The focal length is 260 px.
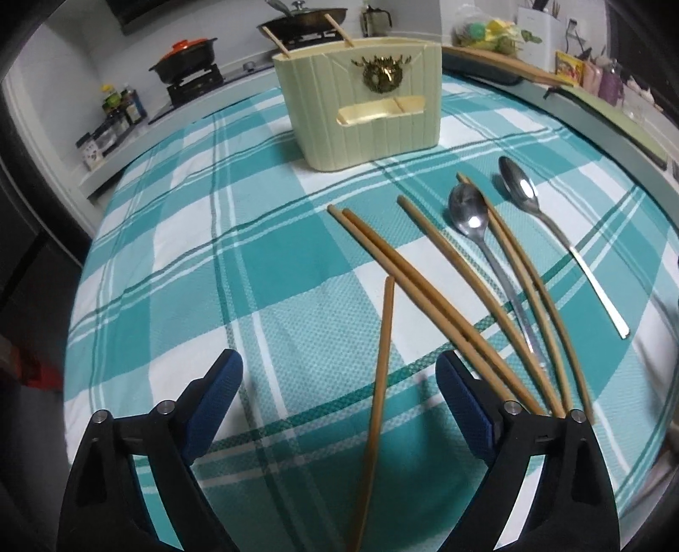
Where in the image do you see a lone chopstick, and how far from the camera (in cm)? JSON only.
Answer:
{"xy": [384, 361], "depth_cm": 13.9}

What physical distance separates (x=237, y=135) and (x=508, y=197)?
15.80 inches

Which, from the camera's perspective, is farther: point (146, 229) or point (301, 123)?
point (146, 229)

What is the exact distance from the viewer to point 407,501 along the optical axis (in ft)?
0.307

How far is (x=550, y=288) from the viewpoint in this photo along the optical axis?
0.143 m

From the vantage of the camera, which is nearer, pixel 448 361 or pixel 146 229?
pixel 448 361

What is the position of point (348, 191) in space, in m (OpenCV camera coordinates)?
(0.010, -0.081, 0.226)

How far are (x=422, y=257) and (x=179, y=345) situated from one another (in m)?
0.188

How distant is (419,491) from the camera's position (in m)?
0.096

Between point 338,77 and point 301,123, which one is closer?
point 338,77

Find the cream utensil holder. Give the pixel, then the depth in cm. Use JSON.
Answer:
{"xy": [361, 106], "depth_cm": 20.0}

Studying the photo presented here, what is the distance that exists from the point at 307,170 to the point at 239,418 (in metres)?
0.237

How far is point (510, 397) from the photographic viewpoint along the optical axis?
0.111 metres

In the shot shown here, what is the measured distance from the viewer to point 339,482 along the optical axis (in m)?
0.106

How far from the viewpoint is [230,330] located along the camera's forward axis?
0.167 metres

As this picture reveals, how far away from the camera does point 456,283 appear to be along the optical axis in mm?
158

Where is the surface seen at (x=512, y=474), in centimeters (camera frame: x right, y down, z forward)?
(4.3, 4.7, 4.0)

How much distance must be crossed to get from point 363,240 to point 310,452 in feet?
0.470

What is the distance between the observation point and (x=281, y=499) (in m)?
0.102
